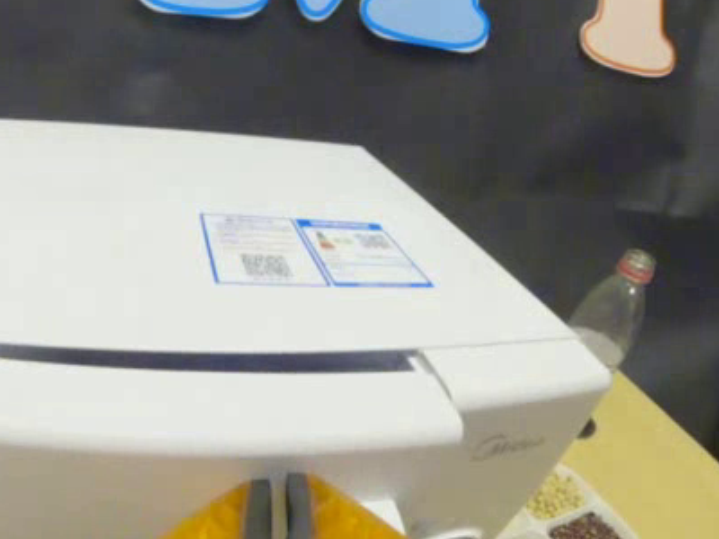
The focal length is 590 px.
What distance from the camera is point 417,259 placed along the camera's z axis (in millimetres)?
256

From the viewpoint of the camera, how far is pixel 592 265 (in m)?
0.73

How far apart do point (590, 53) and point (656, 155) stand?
19.6 centimetres

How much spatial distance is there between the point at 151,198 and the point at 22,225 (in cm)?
6.9

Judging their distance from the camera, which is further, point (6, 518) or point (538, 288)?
point (538, 288)

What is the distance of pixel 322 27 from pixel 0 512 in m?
0.50

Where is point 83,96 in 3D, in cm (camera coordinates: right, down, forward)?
(-23.3, -16.8, 42.9)

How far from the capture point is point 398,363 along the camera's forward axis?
0.19 meters

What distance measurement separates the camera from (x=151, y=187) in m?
0.27

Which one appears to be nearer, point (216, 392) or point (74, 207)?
point (216, 392)

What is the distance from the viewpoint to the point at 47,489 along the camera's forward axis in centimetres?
13.1

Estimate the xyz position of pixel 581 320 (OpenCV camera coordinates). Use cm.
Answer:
(19.7, 5.3, 48.0)

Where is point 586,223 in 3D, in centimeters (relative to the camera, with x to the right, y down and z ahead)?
(29.7, -6.2, 70.4)

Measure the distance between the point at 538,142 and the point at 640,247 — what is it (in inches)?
9.97

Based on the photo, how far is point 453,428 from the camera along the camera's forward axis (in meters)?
0.16

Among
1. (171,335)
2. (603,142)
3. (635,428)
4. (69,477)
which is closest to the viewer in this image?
(69,477)

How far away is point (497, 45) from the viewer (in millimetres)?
564

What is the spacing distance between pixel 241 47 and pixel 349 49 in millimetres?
105

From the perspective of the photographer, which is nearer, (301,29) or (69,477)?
(69,477)

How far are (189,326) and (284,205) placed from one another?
4.98 inches

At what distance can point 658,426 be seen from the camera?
601mm

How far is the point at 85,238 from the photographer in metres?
0.21

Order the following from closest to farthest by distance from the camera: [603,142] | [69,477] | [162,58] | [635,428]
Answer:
[69,477]
[162,58]
[635,428]
[603,142]
